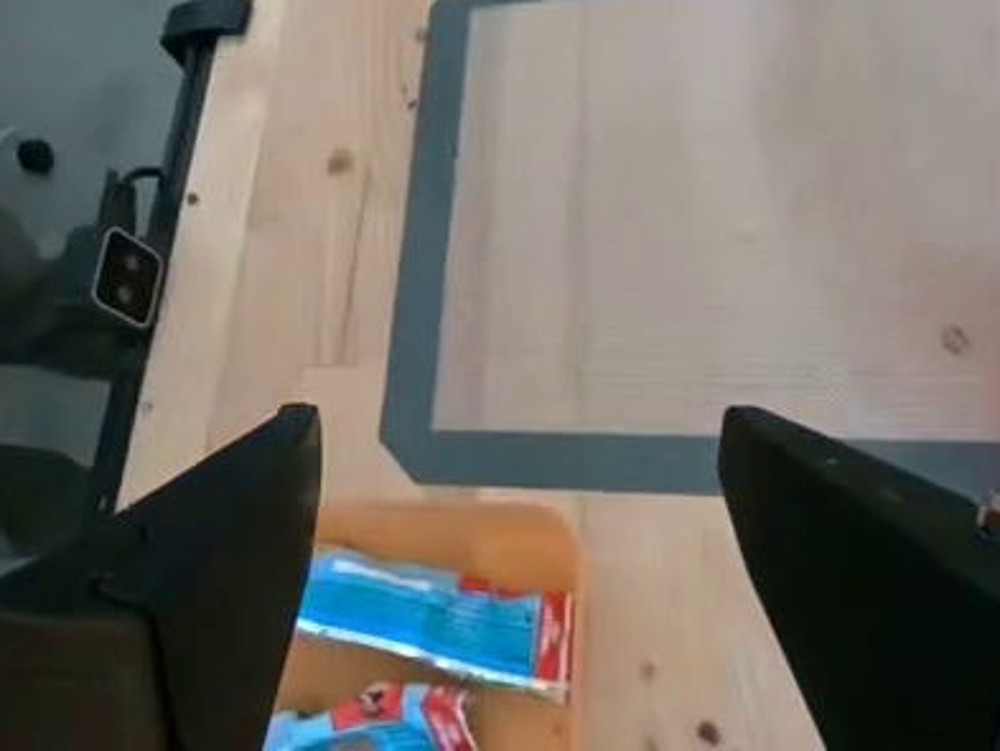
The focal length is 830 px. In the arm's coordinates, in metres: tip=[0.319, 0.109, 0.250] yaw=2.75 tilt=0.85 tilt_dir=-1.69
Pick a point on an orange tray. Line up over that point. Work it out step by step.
Orange tray: pixel (522, 523)
Spot straight below the gripper: (653, 607)
Error right in the image ≈ -0.050 m
Error up in the image ≈ 0.035 m
Image right, in the arm's axes = (cos(yaw), sin(yaw)) = (cos(2.75), sin(2.75)) = (-0.924, 0.382)
Image up, in the arm's axes = (-sin(yaw), cos(yaw)) = (-0.382, -0.924)
Move = error right × image right + error up × image up = -0.050 × (-0.924, 0.382) + 0.035 × (-0.382, -0.924) = (0.033, -0.051) m
Goal = tip + move = (0.319, 0.109) + (0.033, -0.051) = (0.352, 0.058) m
Length of the move = √(0.033² + (-0.051)²) = 0.061 m
Lined up to begin with (within 0.02 m)? 0.061 ≥ 0.02, so no
